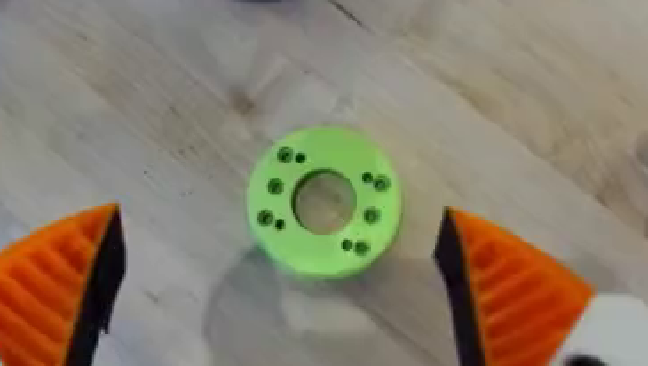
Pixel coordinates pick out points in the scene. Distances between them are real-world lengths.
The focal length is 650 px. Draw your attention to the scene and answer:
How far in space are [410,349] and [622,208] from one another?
14.7 centimetres

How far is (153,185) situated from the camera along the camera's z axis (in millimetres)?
397

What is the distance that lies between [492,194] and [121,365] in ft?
0.804

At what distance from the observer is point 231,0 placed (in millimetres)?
414

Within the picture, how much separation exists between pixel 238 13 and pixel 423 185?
0.158 meters

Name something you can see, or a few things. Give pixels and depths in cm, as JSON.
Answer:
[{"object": "bright-green disc", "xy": [325, 199], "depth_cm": 39.1}]

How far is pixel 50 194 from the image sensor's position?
0.397 meters

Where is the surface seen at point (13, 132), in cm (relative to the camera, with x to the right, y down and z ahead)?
(-20.0, -3.3, 40.3)

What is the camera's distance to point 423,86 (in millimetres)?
404

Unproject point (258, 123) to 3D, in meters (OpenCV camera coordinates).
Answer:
(-0.041, -0.037, 0.402)

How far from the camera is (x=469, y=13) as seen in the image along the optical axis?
0.411 meters

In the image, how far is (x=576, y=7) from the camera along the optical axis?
0.410 meters

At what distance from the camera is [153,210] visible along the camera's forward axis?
1.296ft

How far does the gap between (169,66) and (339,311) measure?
0.611 feet

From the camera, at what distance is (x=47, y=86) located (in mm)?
407
